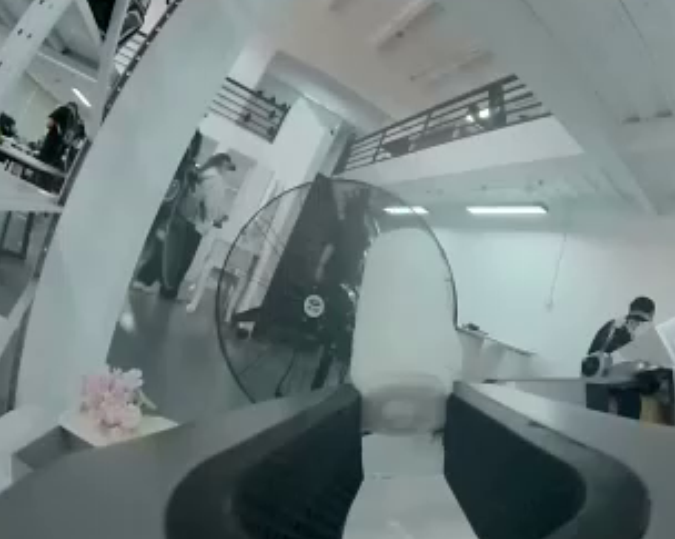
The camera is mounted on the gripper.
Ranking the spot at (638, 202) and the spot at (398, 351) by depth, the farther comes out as the spot at (638, 202).
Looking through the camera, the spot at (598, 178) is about 241 centimetres away.
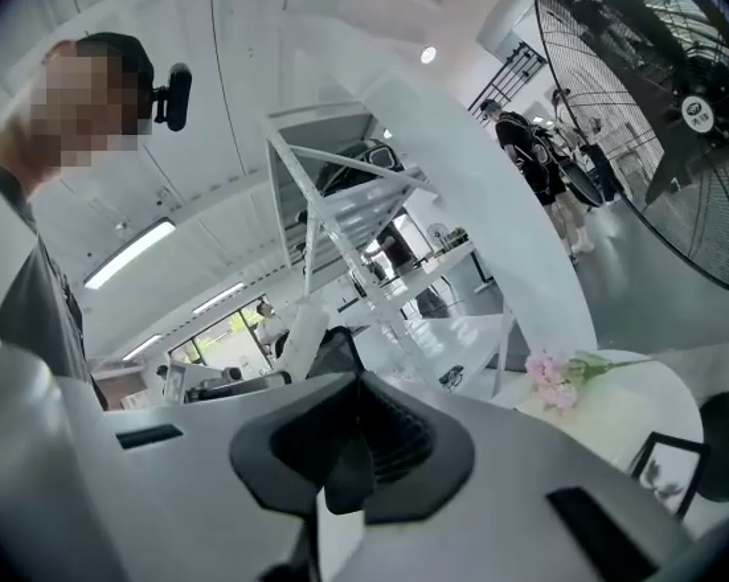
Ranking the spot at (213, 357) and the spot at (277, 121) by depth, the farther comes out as the spot at (213, 357).
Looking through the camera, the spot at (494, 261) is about 66 centimetres away.
